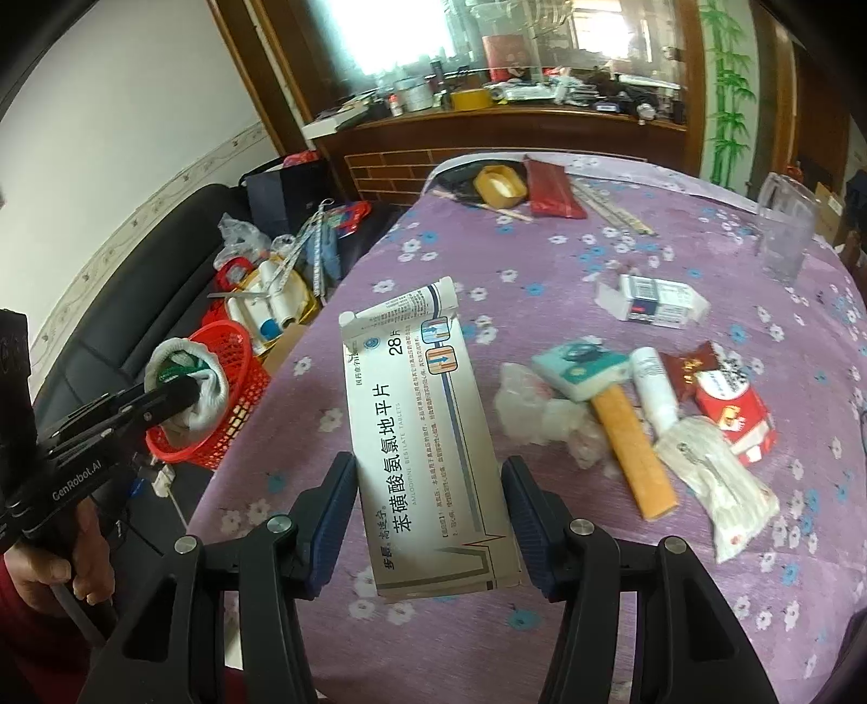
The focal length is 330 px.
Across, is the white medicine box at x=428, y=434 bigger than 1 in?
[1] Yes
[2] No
1
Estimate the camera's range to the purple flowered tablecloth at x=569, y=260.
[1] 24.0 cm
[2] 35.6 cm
2
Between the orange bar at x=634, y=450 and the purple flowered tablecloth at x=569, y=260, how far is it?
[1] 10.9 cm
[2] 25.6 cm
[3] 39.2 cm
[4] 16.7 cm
2
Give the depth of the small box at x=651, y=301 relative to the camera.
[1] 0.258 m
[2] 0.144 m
1
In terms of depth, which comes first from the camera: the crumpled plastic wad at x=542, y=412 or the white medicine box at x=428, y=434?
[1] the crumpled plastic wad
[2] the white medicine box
2
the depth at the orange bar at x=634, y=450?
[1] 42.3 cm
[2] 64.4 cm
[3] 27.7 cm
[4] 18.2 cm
4
